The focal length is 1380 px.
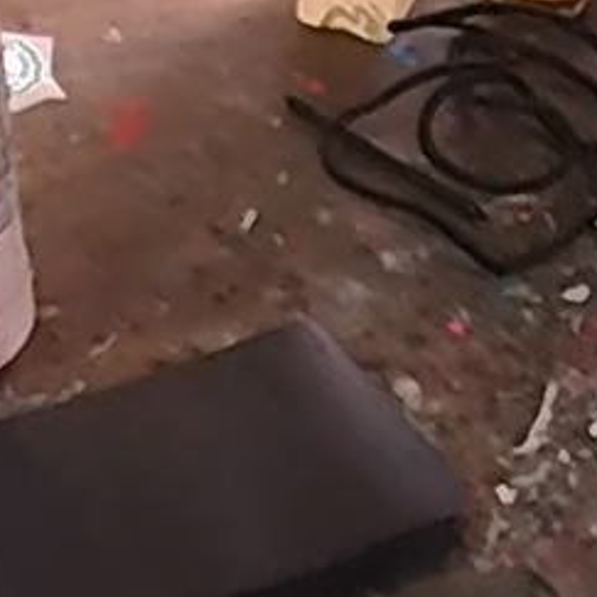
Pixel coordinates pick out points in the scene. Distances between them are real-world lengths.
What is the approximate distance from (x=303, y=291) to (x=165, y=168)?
0.110 meters

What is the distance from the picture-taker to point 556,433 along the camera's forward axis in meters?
0.614

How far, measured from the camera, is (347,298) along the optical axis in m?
0.660

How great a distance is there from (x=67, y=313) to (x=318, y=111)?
197 mm

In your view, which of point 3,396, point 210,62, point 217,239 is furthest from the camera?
point 210,62

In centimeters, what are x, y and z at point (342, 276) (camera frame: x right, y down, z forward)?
(2.1, -1.1, 66.9)

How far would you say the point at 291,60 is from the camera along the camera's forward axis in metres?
0.784

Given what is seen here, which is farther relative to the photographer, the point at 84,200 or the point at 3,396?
the point at 84,200

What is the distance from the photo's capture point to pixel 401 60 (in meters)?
0.803

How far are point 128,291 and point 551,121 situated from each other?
24.1 cm

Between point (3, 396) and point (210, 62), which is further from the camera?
point (210, 62)

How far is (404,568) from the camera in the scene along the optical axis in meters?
0.559

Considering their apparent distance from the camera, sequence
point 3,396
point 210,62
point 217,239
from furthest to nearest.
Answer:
1. point 210,62
2. point 217,239
3. point 3,396

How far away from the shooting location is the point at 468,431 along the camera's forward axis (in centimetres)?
61.2

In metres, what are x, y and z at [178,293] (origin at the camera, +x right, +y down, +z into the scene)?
(-0.057, -0.002, 0.653)

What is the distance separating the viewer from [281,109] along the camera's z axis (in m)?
0.755

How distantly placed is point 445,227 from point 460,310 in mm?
57

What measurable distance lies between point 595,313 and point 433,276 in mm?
80

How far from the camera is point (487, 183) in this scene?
720 millimetres

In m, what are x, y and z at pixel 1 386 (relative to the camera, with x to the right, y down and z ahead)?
(-0.133, 0.039, 0.617)

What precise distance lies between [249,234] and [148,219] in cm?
5.1

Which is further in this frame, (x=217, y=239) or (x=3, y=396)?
(x=217, y=239)

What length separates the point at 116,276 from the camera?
2.159 ft
